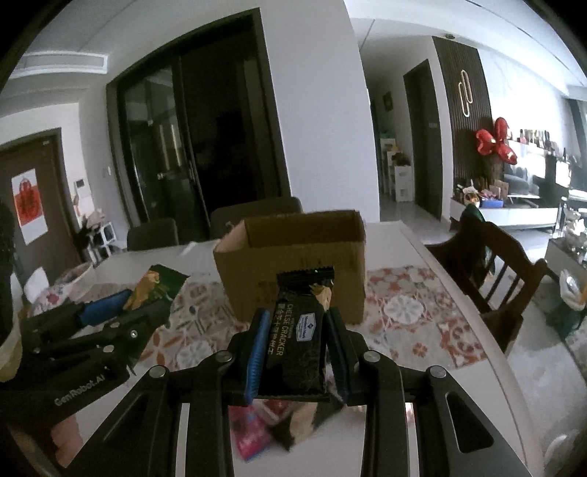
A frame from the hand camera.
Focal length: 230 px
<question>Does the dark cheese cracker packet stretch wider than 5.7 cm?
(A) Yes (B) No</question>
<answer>(B)</answer>
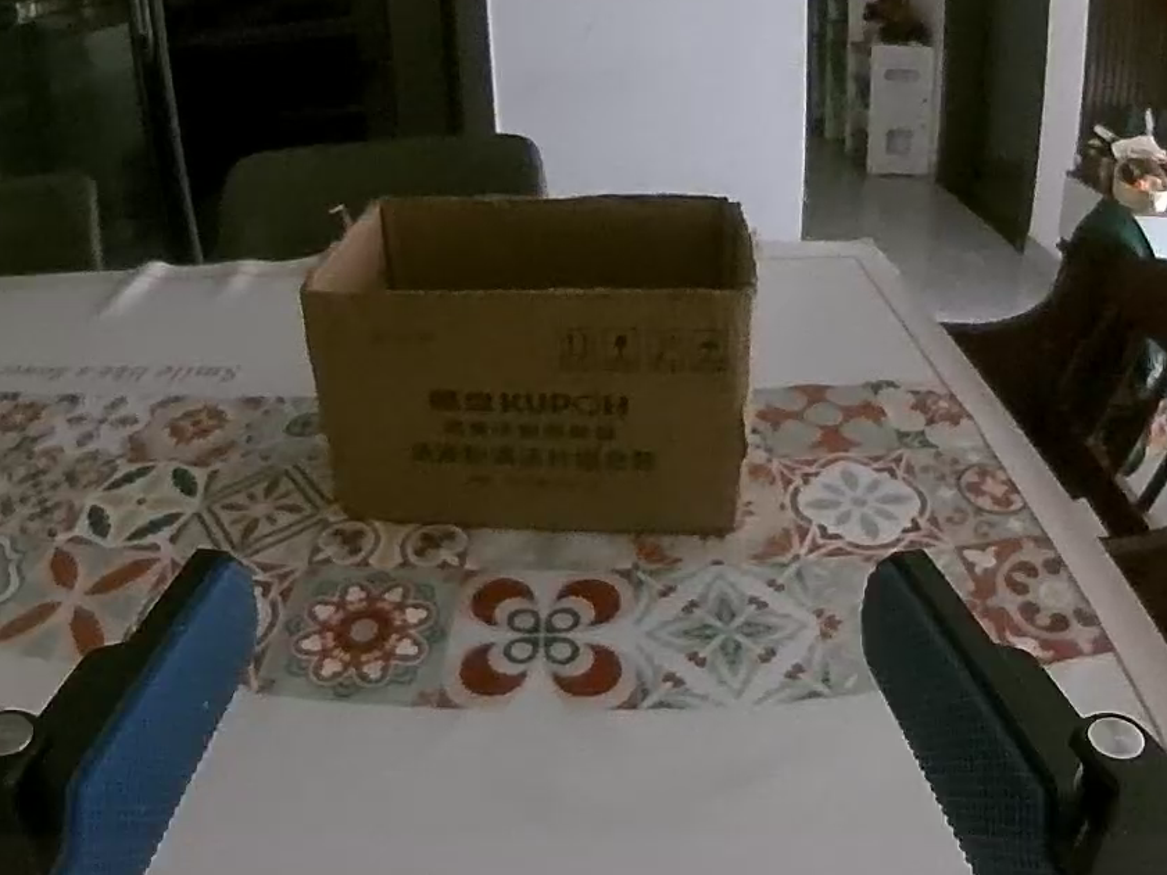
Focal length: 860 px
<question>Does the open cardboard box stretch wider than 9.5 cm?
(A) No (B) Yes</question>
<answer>(B)</answer>
